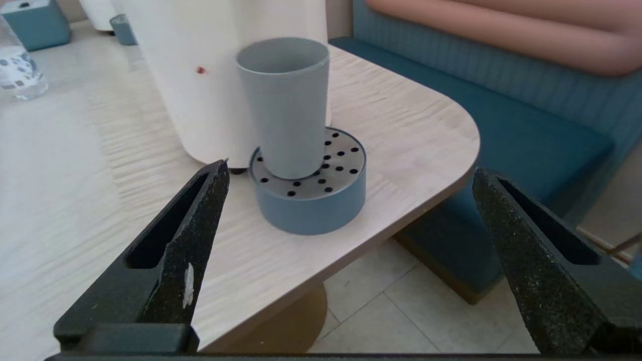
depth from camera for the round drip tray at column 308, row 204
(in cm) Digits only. 29.9
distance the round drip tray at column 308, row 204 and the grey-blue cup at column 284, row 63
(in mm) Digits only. 130
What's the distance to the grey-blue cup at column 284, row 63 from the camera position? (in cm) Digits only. 29.7
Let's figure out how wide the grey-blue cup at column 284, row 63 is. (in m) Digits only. 0.063
